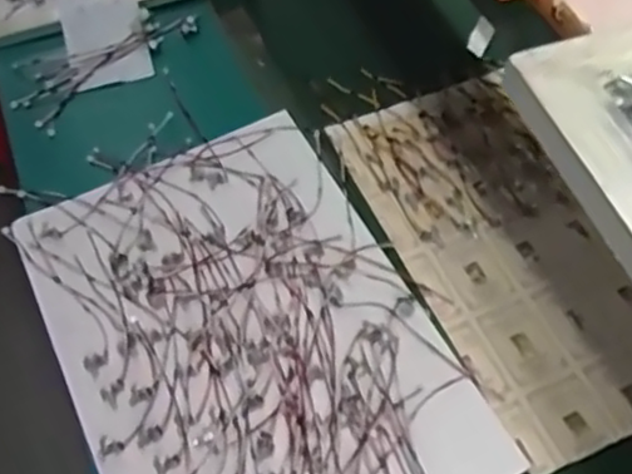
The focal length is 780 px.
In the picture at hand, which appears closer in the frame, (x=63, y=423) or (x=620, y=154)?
(x=620, y=154)

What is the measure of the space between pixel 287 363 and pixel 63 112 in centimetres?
45.0

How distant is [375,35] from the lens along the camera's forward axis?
138.6 centimetres

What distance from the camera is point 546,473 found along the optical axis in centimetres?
74.6

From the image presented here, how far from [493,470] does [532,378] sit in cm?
10.8

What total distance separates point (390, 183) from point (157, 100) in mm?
313

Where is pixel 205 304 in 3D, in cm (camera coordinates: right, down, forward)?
(-11.6, 6.9, 82.1)

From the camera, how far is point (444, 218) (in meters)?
0.90

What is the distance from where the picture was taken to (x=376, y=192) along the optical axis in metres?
0.91

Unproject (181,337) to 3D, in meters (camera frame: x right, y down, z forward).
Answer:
(-0.137, 0.101, 0.800)

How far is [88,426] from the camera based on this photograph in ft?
2.51

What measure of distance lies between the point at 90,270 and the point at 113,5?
404 mm

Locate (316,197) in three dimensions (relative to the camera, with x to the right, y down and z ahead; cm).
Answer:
(0.1, -4.6, 89.6)

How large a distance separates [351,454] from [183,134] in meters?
0.43

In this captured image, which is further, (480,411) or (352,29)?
(352,29)

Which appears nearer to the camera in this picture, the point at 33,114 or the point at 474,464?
the point at 474,464

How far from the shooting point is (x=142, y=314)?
0.82m

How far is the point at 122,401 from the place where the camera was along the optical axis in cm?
77.2

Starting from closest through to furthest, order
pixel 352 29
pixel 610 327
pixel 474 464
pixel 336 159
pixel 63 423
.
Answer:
pixel 474 464
pixel 610 327
pixel 336 159
pixel 352 29
pixel 63 423

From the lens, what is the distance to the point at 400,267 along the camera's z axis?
0.86 metres

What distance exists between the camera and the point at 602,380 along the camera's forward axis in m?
0.80

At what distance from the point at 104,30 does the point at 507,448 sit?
2.377 feet

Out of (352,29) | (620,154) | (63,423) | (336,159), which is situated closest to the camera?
(620,154)
